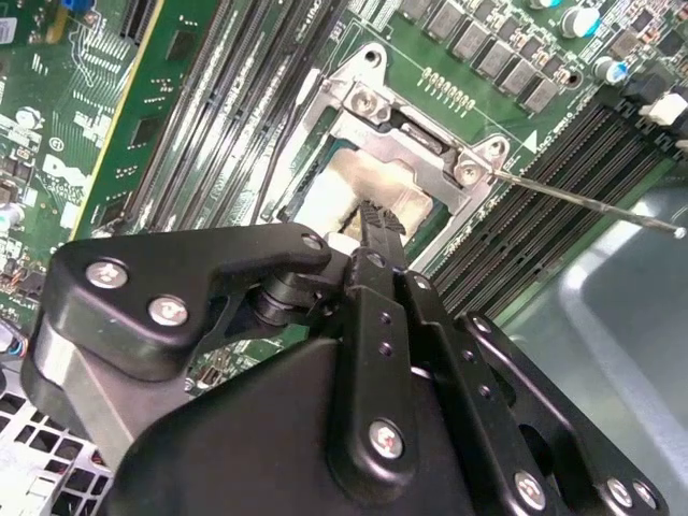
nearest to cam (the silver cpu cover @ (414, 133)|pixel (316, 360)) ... pixel (316, 360)
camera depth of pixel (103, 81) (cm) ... 15
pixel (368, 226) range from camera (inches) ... 6
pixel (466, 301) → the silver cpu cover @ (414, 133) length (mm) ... 82
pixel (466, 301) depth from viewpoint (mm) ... 192
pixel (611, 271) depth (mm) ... 171
